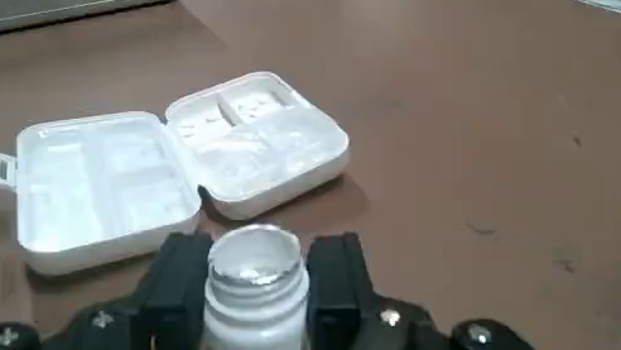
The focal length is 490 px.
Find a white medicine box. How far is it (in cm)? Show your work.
Pixel: (104, 186)
Endpoints: (16, 207), (337, 126)
Span in pixels = √((337 - 16)² + (207 - 126)²) = 331 px
Physical span ≈ 15.2 cm
Depth = focal length · physical span / span in pixels = 490 · 15.2 / 331 = 22.5 cm
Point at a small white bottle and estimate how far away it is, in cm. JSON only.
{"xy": [258, 284], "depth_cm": 11.6}
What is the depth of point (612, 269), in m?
0.20
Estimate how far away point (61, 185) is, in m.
0.23
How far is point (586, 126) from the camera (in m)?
0.29
